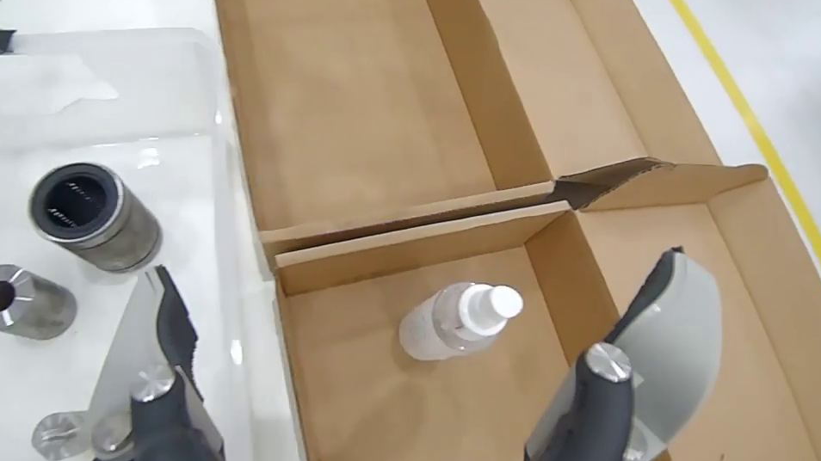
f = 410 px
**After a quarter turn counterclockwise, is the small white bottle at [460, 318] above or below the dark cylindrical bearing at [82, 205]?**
Above

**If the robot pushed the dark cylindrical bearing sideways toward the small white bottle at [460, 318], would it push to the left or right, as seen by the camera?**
Right

